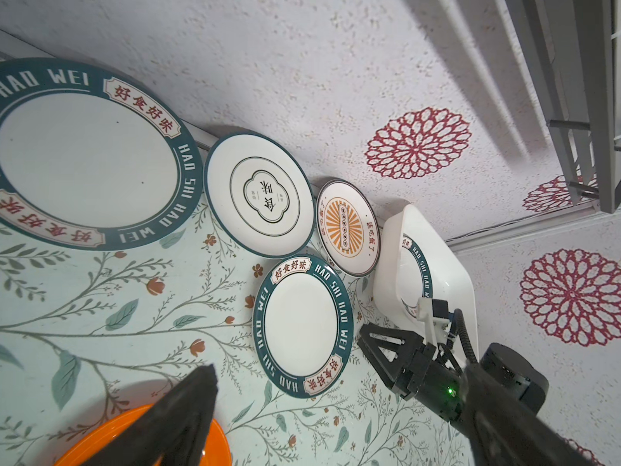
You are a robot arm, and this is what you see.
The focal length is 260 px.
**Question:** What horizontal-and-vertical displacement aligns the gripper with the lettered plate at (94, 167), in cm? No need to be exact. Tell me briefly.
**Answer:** Roughly 24 centimeters to the left and 3 centimeters up.

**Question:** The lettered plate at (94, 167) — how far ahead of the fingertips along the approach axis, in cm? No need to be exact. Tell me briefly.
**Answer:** 20 centimeters ahead.

